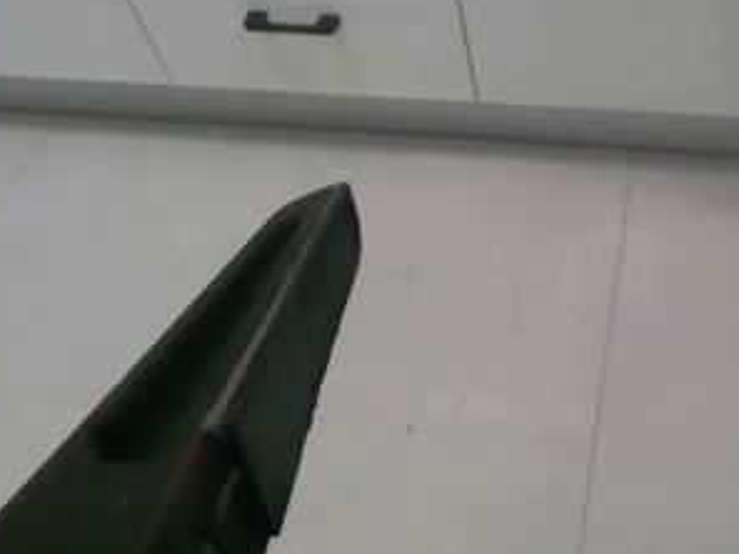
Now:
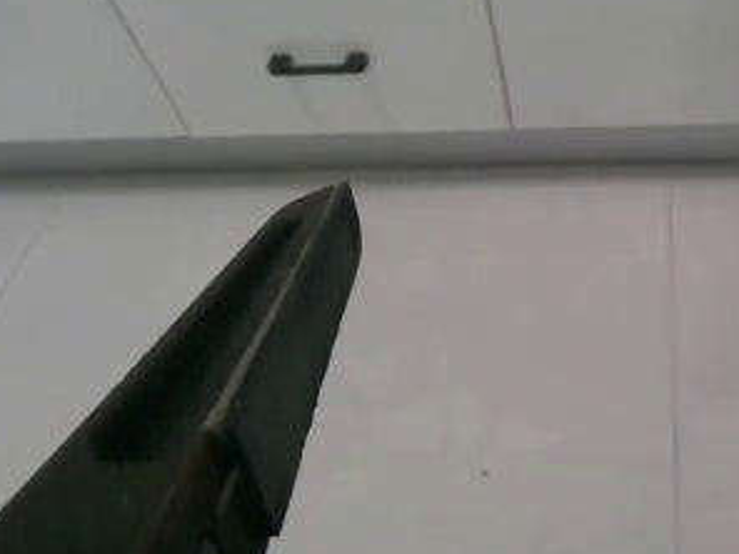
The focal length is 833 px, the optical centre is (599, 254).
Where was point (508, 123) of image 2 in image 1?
[475, 96]
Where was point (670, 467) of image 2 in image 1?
[589, 442]
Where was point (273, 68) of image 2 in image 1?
[248, 24]
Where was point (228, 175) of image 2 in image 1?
[209, 127]
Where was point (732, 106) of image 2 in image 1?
[692, 97]
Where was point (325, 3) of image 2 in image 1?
out of view
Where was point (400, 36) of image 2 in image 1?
[372, 2]
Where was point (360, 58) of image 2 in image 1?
[332, 20]
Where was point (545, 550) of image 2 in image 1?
[456, 508]
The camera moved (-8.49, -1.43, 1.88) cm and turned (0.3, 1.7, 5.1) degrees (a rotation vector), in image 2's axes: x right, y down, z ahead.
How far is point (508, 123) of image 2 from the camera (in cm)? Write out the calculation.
In image 1: (475, 96)
Lens distortion: small
Without the rotation = (475, 96) rotated by (-0.3, -1.7, -5.1) degrees = (436, 113)
Parallax in x = 436 - 508 = -72 px
Pixels from centre = 436 - 599 = -163 px
Depth = (focal length × move right - pixels from centre × move ahead) / parallax = (833 × (-8.49) - (-163) × 1.88) / (-72) = (-7072.17 - (-306.44)) / (-72) = -6765.73 / (-72) = 94.0 cm
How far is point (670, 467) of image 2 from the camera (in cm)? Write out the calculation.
In image 1: (589, 442)
Lens distortion: small
Without the rotation = (589, 442) rotated by (-0.3, -1.7, -5.1) degrees = (581, 448)
Parallax in x = 581 - 670 = -89 px
Pixels from centre = 581 - 599 = -18 px
Depth = (focal length × move right - pixels from centre × move ahead) / parallax = (833 × (-8.49) - (-18) × 1.88) / (-89) = (-7072.17 - (-33.84)) / (-89) = -7038.33 / (-89) = 79.1 cm
